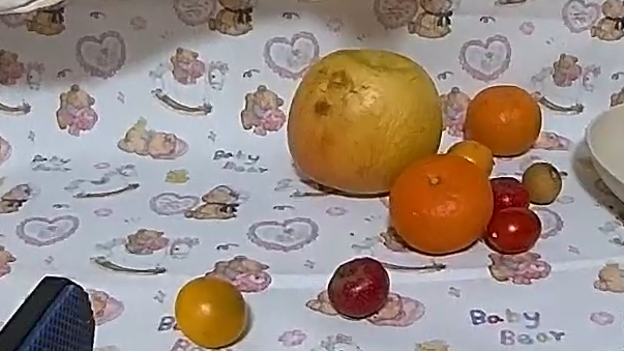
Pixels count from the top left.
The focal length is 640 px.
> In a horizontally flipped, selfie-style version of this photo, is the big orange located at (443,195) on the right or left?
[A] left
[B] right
A
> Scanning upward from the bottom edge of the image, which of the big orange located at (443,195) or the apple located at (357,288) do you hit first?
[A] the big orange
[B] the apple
B
